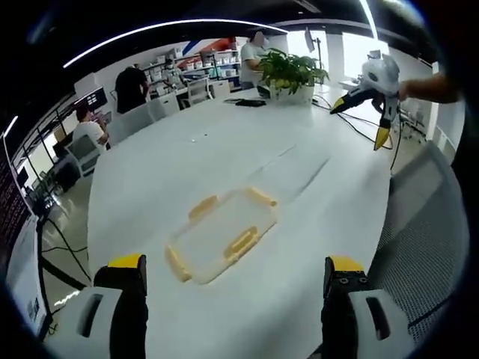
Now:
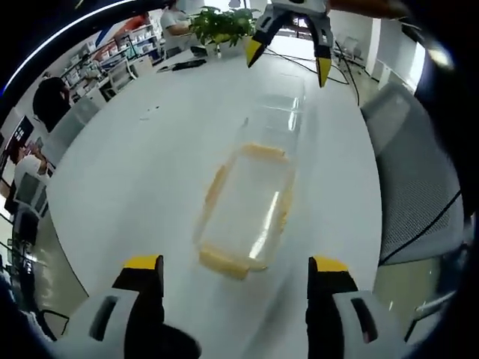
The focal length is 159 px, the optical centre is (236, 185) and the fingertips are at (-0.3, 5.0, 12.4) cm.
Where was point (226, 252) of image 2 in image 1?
[183, 260]
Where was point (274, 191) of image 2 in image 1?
[246, 230]
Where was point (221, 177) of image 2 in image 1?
[211, 205]
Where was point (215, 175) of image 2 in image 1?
[202, 201]
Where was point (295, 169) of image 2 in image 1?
[276, 219]
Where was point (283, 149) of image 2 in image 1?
[275, 199]
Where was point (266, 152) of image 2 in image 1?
[260, 198]
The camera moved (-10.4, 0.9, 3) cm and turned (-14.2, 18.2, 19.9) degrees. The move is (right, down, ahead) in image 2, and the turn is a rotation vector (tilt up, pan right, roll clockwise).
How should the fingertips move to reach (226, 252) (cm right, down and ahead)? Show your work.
In image 1: (183, 260)
Lens distortion: large, but it mostly cancels out here
Corrected for the turn = (183, 260) rotated by (14.2, -18.2, -19.9) degrees = (153, 246)
Shift in x = 153 − 226 = -73 px
Pixels from centre = 153 − 236 = -83 px
Depth = (focal length × move right − pixels from centre × move ahead) / shift = (159 × (-10.4) − (-83) × 3) / (-73) = (-1653.6 − (-249)) / (-73) = -1404.6 / (-73) = 19.2 cm
Right of the camera ≈ -1.3 cm
Down from the camera ≈ 8.7 cm
From the fingertips = (right, down, depth) − fingertips = (-1.3, 8.7, 19.2) − (-0.3, 5.0, 12.4) = (-1.0, 3.7, 6.8) cm
Between the fingers? no
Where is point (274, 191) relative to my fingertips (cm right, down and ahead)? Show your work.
In image 1: (246, 230)
Lens distortion: small
Corrected for the turn = (246, 230) rotated by (14.2, -18.2, -19.9) degrees = (204, 193)
Shift in x = 204 − 274 = -70 px
Pixels from centre = 204 − 236 = -32 px
Depth = (focal length × move right − pixels from centre × move ahead) / shift = (159 × (-10.4) − (-32) × 3) / (-70) = (-1653.6 − (-96)) / (-70) = -1557.6 / (-70) = 22.3 cm
Right of the camera = (x − centre x) × depth / focal length = (274 − 236) × 22.3 / 159 = 5.3 cm
Down from the camera = (y − centre y) × depth / focal length = (191 − 185) × 22.3 / 159 = 0.8 cm
From the fingertips = (right, down, depth) − fingertips = (5.3, 0.8, 22.3) − (-0.3, 5.0, 12.4) = (5.6, -4.2, 9.9) cm
Between the fingers? no
